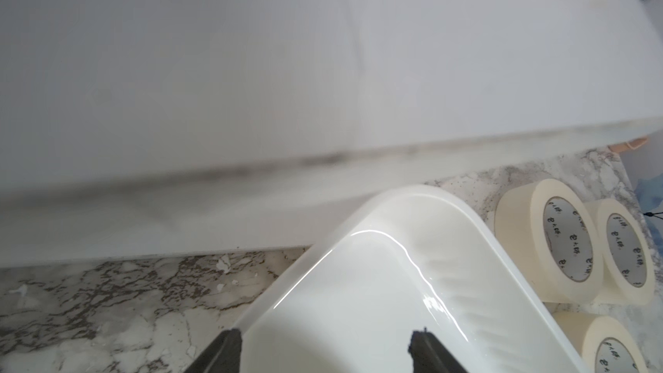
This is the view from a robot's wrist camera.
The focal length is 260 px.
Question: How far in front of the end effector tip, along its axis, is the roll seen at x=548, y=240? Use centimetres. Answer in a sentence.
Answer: Depth-wise, along the approach, the roll seen at x=548, y=240 lies in front of the fingers by 15.5 centimetres.

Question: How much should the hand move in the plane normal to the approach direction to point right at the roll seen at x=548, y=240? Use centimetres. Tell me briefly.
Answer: You'd move 22.6 centimetres to the right and 6.9 centimetres down.

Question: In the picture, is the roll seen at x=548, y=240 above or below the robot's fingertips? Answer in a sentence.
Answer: The roll seen at x=548, y=240 appears above the robot's fingertips in the picture.

